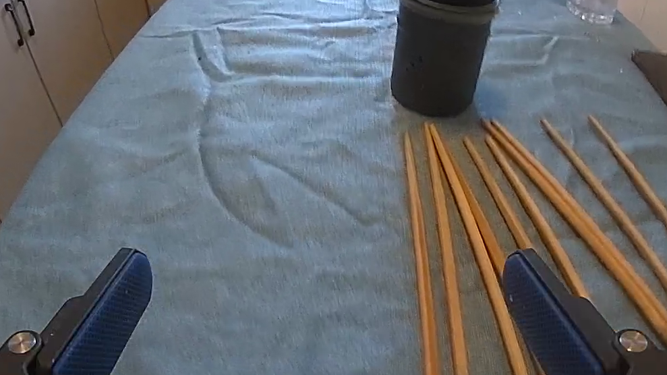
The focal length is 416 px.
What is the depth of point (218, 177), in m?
0.287
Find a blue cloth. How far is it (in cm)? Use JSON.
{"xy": [265, 195], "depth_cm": 27.5}
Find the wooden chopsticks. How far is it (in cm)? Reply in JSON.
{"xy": [484, 265], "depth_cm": 22.3}
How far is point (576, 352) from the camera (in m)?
0.066
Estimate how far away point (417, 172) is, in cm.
28.9
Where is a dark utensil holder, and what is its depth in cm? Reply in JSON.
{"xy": [441, 52], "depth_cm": 29.7}
